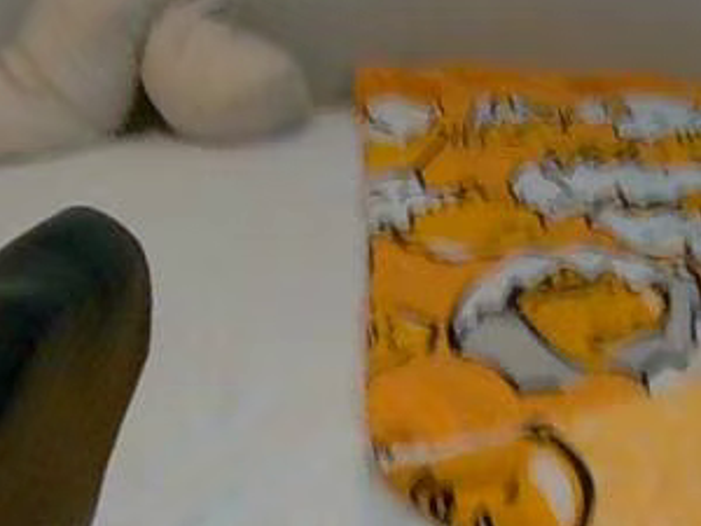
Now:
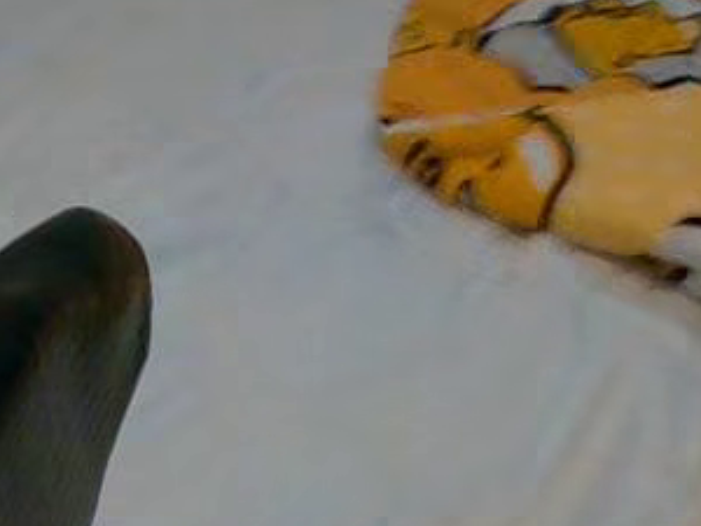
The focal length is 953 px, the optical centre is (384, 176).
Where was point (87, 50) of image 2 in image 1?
hidden
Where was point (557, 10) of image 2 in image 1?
[519, 292]
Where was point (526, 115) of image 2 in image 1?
[530, 433]
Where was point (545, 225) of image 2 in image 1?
out of view
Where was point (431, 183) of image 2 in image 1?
[445, 520]
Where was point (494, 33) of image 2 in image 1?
[465, 327]
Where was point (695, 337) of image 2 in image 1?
out of view
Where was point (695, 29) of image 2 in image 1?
[657, 302]
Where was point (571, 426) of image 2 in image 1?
out of view
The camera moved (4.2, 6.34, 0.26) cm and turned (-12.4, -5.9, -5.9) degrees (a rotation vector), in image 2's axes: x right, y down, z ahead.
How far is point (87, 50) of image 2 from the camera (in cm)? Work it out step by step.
Match in image 1: hidden, so can't triangulate
Depth ≈ 62.2 cm
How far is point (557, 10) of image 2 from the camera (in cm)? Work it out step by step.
Match in image 1: (519, 292)
Lens distortion: small
Corrected for the turn = (519, 292) rotated by (12.4, 5.9, 5.9) degrees = (618, 104)
Disparity in y = 104 - 10 = 94 px
Pixels from centre = 104 - 176 = -72 px
Depth = (focal length × move down - pixels from centre × move ahead) / disparity = (953 × 6.34 - (-72) × 0.26) / 94 = (6042.02 - (-18.72)) / 94 = 6060.74 / 94 = 64.5 cm
